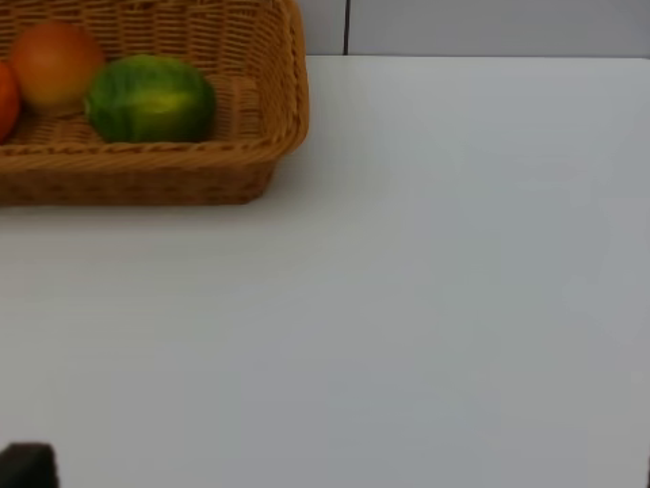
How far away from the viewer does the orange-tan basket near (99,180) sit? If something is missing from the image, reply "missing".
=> Roughly 50.9 centimeters
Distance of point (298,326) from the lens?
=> Roughly 47.5 centimeters
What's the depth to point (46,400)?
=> Roughly 43.4 centimeters
